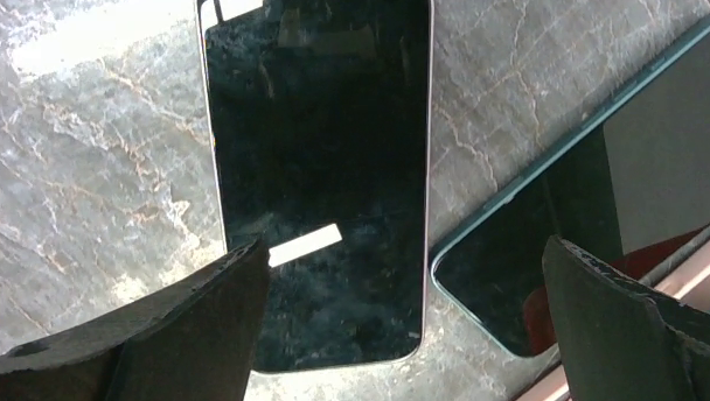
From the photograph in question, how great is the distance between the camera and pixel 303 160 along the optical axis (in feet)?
0.556

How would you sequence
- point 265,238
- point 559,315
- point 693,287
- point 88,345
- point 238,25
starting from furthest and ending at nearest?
1. point 693,287
2. point 265,238
3. point 238,25
4. point 559,315
5. point 88,345

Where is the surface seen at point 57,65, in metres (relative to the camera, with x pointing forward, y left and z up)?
(0.162, 0.089, 0.041)

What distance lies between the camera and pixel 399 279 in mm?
188

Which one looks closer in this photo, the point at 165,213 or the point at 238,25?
the point at 238,25

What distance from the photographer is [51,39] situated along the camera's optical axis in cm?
15.9

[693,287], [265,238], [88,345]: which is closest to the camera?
[88,345]

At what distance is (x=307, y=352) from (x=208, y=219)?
0.206 ft

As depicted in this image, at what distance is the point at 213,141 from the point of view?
16.7 cm

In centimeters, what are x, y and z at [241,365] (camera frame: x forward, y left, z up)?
(12.9, 2.7, -4.1)

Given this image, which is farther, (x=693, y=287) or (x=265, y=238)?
(x=693, y=287)

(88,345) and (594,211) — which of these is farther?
(594,211)

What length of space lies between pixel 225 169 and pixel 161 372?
8.9cm

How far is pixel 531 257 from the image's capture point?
18.9 cm

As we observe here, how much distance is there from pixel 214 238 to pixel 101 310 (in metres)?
0.051

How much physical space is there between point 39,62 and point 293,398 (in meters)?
0.155

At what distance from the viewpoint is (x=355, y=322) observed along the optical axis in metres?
0.194

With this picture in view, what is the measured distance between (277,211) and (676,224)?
0.505 ft

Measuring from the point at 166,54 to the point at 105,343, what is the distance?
107 millimetres

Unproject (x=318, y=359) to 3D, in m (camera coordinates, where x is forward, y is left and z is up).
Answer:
(0.199, 0.013, -0.062)

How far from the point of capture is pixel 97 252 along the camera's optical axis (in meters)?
0.188

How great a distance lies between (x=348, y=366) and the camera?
20.1cm

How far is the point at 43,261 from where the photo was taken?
0.617ft
